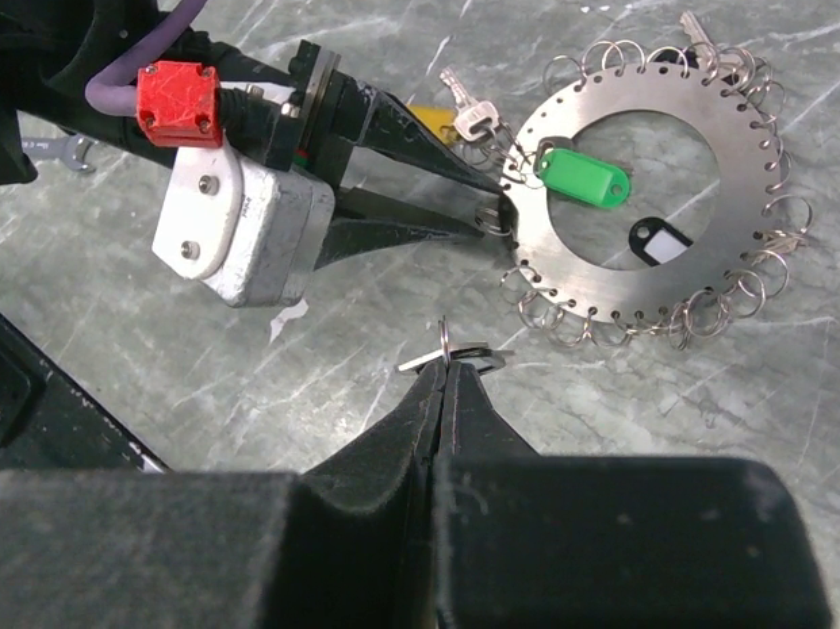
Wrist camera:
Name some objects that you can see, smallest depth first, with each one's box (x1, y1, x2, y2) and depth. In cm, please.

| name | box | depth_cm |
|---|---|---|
| black key tag | [629, 216, 693, 266] | 29.7 |
| silver key | [679, 11, 741, 80] | 30.4 |
| green key tag | [538, 149, 630, 208] | 30.6 |

